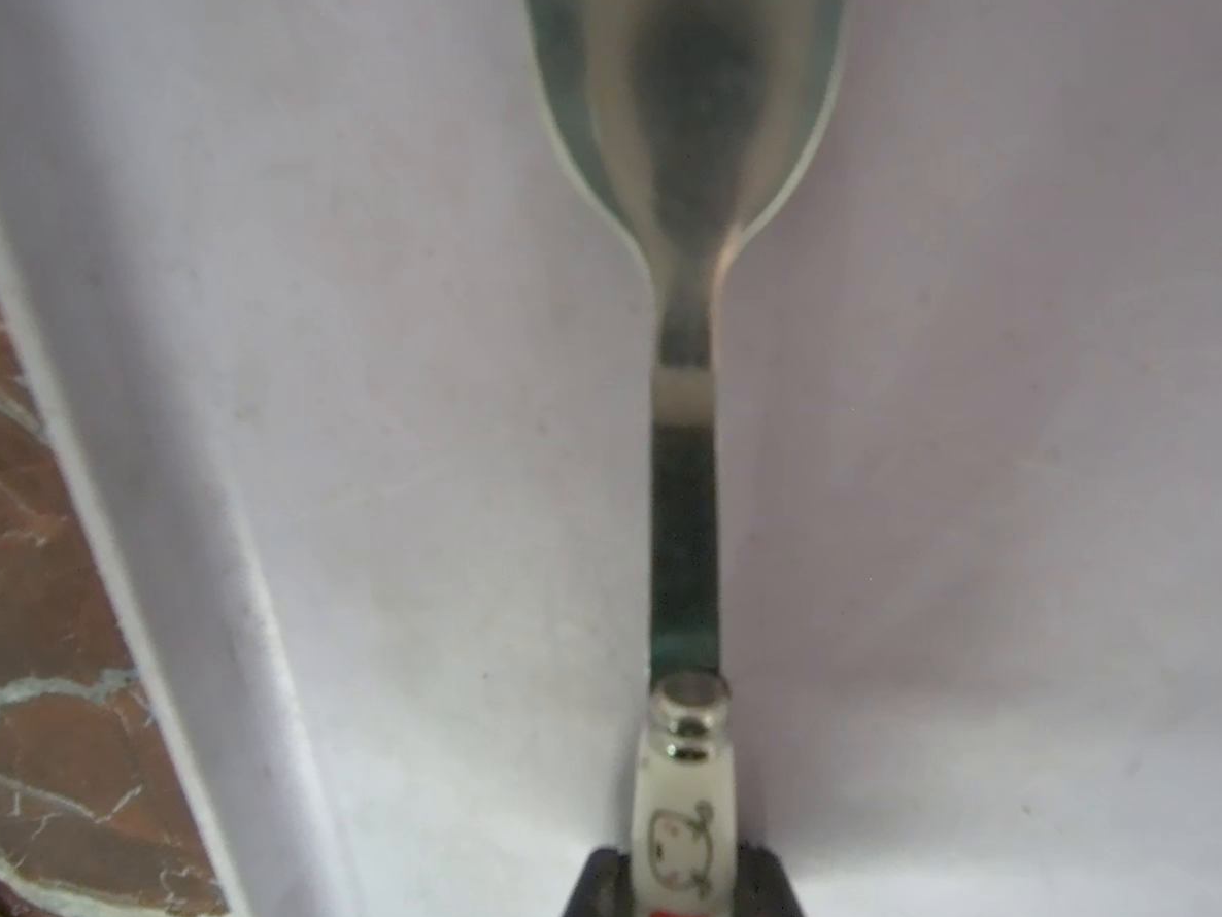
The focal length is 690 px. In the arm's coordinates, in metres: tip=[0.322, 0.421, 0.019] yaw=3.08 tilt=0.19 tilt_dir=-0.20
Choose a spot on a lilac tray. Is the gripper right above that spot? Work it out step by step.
Lilac tray: at (1212, 498)
Spot straight below the gripper: (686, 873)
Error right in the picture: about 0.051 m
Error up in the picture: about 0.055 m
Picture right, in the arm's axes = (cos(yaw), sin(yaw)) = (cos(3.08), sin(3.08)) = (-0.998, 0.062)
Picture up, in the arm's axes = (-sin(yaw), cos(yaw)) = (-0.062, -0.998)
Move = error right * picture right + error up * picture up = 0.051 * (-0.998, 0.062) + 0.055 * (-0.062, -0.998) = (-0.054, -0.052) m
Goal = tip + move = (0.322, 0.421) + (-0.054, -0.052) = (0.268, 0.369) m
Length of the move = sqrt((-0.054)^2 + (-0.052)^2) = 0.075 m
Lined up (within 0.02 m)? 0.075 >= 0.02, so no
